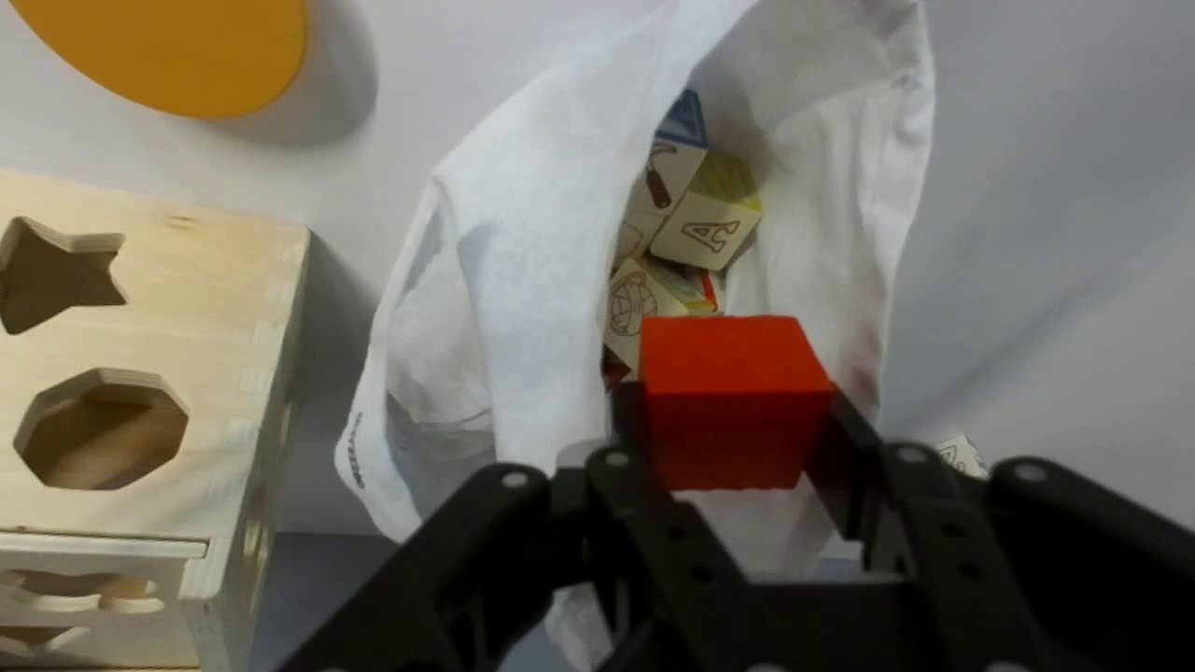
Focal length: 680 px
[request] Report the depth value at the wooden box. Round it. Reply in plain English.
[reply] Roughly 24 centimeters.
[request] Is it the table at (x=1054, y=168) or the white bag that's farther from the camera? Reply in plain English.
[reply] It's the table.
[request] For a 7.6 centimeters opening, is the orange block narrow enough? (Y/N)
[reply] Y
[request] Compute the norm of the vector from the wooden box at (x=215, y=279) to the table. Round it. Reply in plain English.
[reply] I'd say 31 centimeters.
